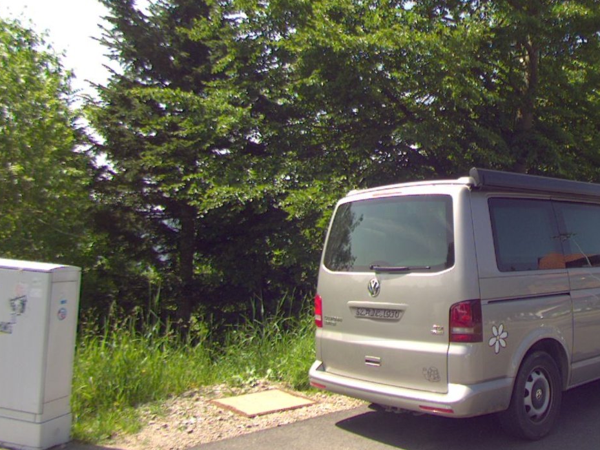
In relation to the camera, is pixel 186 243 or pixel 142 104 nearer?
pixel 142 104

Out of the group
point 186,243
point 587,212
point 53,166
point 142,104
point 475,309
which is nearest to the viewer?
point 475,309

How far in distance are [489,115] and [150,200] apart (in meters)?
6.22

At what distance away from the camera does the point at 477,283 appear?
429cm

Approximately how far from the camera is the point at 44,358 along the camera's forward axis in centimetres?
1299

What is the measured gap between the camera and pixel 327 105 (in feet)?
38.3

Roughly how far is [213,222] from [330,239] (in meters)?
8.12

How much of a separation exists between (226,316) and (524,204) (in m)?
9.01

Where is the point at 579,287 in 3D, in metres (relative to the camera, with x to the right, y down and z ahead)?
(2.30, 0.50, 5.01)

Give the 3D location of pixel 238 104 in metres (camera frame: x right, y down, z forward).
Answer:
(-1.11, -2.19, 12.61)

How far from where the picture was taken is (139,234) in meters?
13.8

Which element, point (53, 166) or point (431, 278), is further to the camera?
point (53, 166)

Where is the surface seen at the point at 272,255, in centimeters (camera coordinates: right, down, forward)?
(-48, 56, 1215)

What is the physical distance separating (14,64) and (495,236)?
901 centimetres

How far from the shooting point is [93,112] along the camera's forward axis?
1214 centimetres

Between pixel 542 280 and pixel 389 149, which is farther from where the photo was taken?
pixel 389 149

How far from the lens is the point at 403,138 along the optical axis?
9330 mm

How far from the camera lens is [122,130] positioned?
1231 cm

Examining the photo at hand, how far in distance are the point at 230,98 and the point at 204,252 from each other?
14.1 ft

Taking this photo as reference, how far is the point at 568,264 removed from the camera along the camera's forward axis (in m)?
4.99

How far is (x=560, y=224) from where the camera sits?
5.02 m

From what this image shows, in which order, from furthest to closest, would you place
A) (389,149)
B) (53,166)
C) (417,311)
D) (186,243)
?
(186,243) > (53,166) > (389,149) > (417,311)

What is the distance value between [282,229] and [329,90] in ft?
7.66
